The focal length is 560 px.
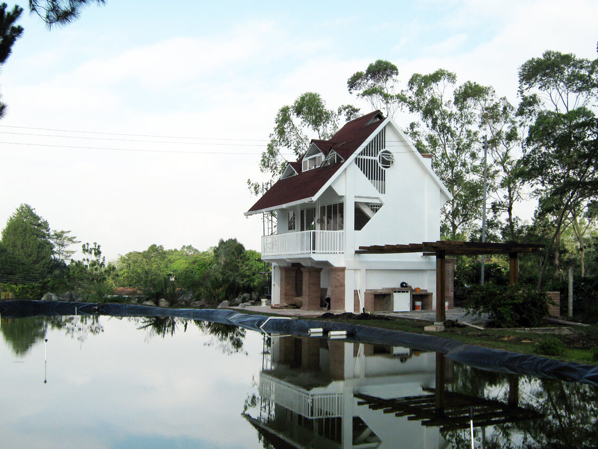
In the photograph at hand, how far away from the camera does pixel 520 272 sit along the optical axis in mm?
30805

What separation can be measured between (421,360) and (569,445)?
6914mm

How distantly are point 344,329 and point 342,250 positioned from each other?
5.56 m

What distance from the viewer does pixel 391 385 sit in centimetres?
1149

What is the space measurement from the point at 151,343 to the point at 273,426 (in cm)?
1119

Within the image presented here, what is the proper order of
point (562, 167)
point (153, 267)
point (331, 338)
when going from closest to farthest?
1. point (331, 338)
2. point (562, 167)
3. point (153, 267)

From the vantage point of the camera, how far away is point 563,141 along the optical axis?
22282 millimetres

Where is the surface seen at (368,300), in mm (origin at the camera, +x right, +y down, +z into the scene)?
(2953, 3197, 23790)

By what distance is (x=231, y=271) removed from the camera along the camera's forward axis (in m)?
35.7

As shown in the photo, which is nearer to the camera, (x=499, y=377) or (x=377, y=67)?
(x=499, y=377)

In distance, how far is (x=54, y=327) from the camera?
23228mm

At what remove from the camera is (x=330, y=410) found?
9607mm

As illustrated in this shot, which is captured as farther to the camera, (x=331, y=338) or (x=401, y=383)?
(x=331, y=338)

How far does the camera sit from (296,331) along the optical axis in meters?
20.5

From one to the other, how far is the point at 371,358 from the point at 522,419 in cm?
635

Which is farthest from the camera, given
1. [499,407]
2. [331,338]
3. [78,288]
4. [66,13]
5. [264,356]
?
[78,288]

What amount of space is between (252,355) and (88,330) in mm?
9523

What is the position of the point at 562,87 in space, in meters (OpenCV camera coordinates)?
(15.20, -7.92, 32.46)

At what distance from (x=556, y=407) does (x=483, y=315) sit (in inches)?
466

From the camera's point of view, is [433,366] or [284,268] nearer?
[433,366]

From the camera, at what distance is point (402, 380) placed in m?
11.9

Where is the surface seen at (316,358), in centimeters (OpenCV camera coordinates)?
(46, 355, 1494)

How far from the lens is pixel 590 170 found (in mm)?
25146
